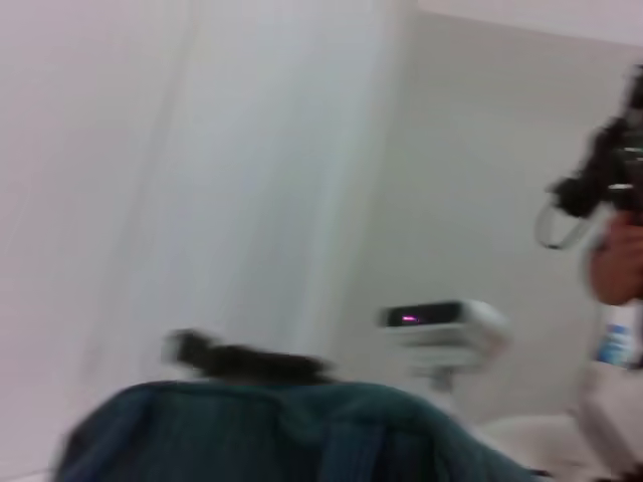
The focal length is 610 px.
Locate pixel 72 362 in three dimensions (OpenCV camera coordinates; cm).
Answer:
(-25.6, 12.5, 65.3)

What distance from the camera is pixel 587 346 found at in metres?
1.62

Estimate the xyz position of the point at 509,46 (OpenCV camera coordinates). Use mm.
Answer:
(552, -561, 1755)

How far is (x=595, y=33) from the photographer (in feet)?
5.65

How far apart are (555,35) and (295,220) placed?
105.3 cm

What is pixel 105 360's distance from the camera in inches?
27.93

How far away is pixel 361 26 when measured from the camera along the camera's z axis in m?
1.32

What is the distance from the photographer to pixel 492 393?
62.20 inches

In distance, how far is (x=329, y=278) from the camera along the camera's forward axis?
4.950ft

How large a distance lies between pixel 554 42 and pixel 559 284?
689 mm

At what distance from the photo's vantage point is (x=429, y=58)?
1.76 metres

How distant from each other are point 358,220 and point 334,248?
175 mm

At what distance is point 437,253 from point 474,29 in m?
0.66

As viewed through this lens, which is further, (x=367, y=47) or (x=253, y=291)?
(x=367, y=47)

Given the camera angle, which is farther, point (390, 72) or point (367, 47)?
point (390, 72)

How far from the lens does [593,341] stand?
1.62 meters

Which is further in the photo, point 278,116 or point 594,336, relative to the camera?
point 594,336

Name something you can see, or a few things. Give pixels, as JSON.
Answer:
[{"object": "blue bag", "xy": [302, 433]}]
